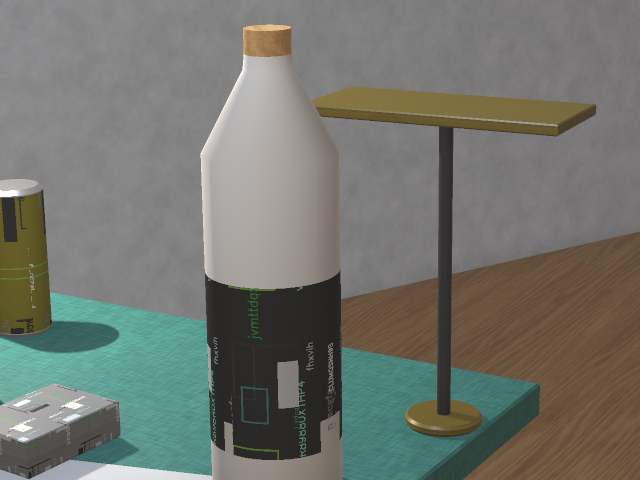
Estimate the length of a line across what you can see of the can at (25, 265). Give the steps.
Actual size: about 13.9 cm
Opposite edges: (25, 336), (26, 179)
Size in the image = sqrt((26 - 25)^2 + (336 - 179)^2) = 157 px
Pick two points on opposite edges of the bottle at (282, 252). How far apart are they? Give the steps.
Actual size: about 8.6 cm
Opposite edges: (204, 253), (339, 252)
Size in the image = sqrt((339 - 204)^2 + (253 - 252)^2) = 135 px
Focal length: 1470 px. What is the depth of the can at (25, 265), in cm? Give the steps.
Depth = focal length * actual size / size in the image = 1470 * 13.9 / 157 = 130.1 cm
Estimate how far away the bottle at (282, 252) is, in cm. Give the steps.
Depth = focal length * actual size / size in the image = 1470 * 8.6 / 135 = 93.6 cm
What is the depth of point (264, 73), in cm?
90.7
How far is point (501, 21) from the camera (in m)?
4.13
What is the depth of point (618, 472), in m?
2.91
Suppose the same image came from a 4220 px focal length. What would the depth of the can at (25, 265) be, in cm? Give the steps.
Depth = focal length * actual size / size in the image = 4220 * 13.9 / 157 = 373.6 cm
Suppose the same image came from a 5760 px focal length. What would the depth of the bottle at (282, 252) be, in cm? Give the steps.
Depth = focal length * actual size / size in the image = 5760 * 8.6 / 135 = 366.9 cm
